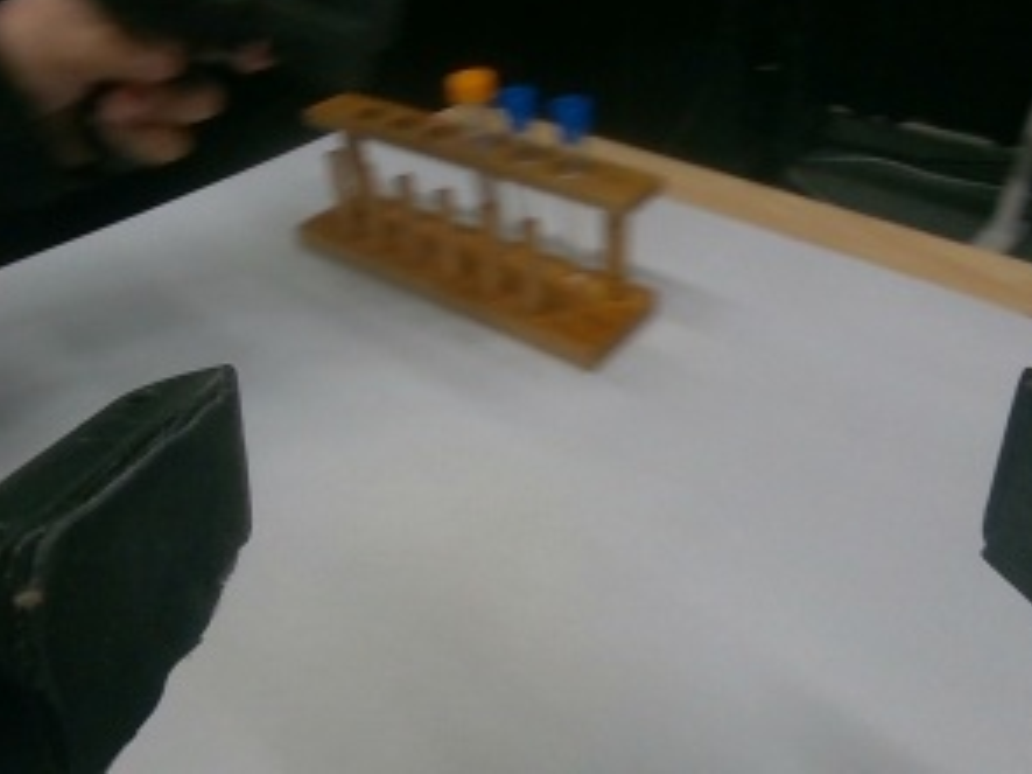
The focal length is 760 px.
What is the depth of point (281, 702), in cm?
26.6
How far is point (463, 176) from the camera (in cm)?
58.0
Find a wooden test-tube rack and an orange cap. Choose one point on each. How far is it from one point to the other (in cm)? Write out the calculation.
Wooden test-tube rack: pixel (568, 306), depth ≈ 42.4 cm
Orange cap: pixel (470, 82), depth ≈ 40.0 cm
Offset in the image plane ≈ 12.8 cm
Depth offset = 42.4 - 40.0 = 2.4 cm
Distance = √(offset in the image plane² + depth offset²) = √(12.8² + 2.4²) = 13.0 cm
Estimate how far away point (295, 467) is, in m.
0.355
